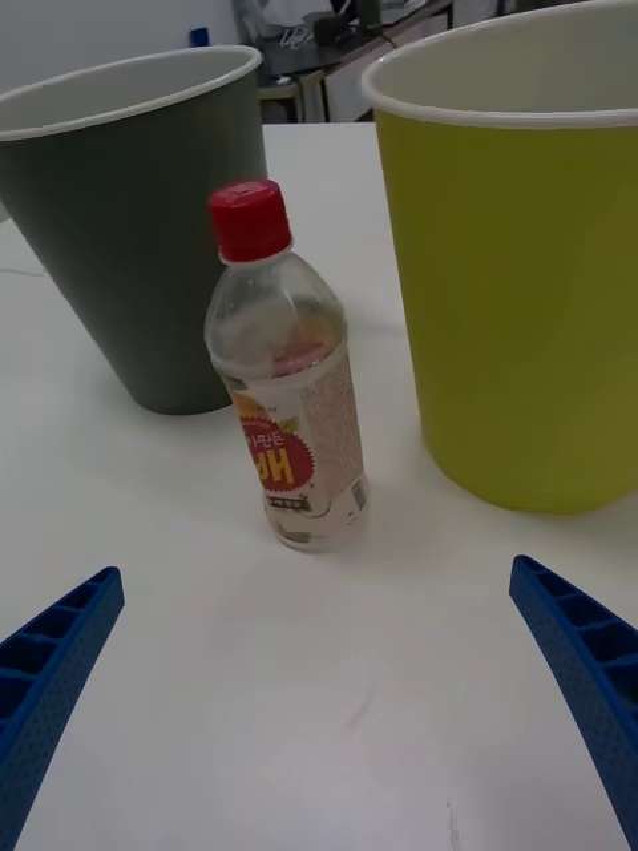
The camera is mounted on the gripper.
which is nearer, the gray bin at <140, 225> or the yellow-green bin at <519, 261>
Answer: the yellow-green bin
